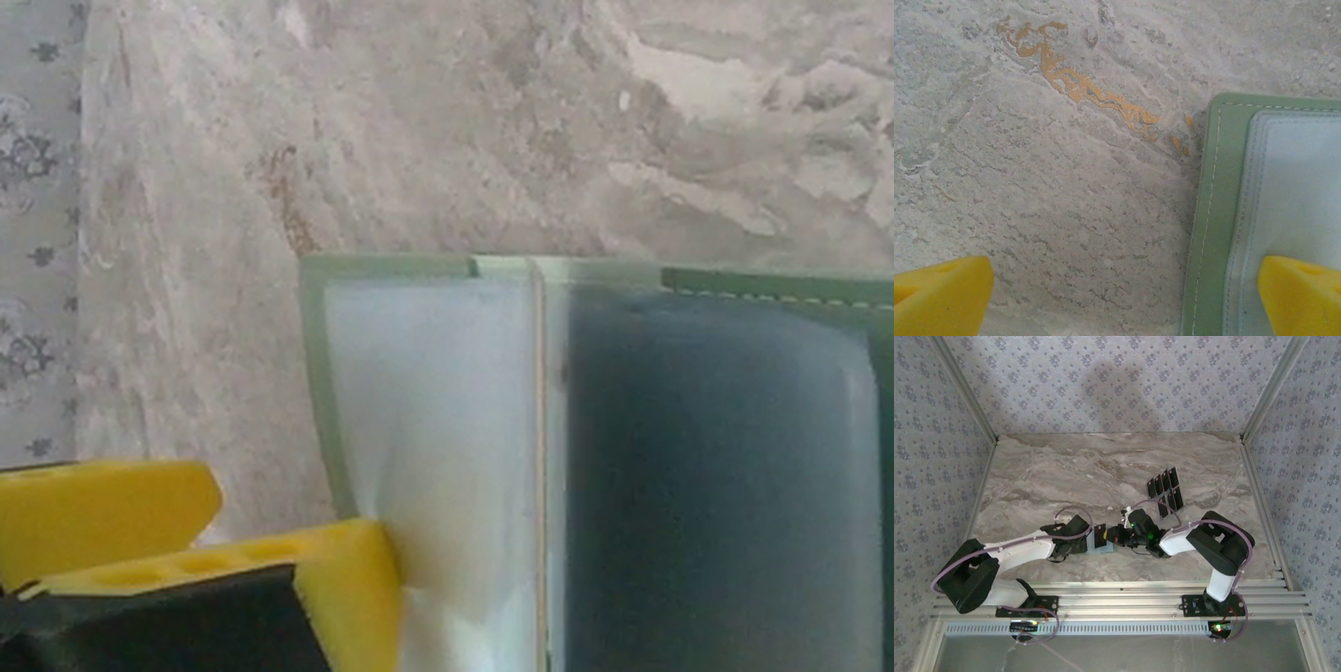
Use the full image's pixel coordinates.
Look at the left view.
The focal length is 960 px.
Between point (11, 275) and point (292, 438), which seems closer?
point (292, 438)

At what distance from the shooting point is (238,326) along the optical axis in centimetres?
29.0

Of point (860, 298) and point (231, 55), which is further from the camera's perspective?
point (231, 55)

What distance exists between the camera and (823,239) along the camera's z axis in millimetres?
103

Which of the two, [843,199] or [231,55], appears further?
[231,55]

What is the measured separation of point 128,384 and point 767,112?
364 millimetres

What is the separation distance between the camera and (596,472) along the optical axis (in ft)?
0.41

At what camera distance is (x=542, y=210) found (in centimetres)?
15.1

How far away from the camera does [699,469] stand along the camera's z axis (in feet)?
0.37

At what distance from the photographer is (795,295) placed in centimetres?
10.3

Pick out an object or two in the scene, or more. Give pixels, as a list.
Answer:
- credit card [542, 506]

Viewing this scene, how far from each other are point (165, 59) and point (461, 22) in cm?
22.7

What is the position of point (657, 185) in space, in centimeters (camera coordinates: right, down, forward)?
(2.8, -2.0, 12.7)

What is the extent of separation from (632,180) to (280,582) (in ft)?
0.26

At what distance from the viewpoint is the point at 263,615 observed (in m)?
0.14

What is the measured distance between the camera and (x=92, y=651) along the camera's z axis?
12.9 centimetres

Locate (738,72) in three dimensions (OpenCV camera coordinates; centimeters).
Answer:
(3.5, -3.2, 11.5)
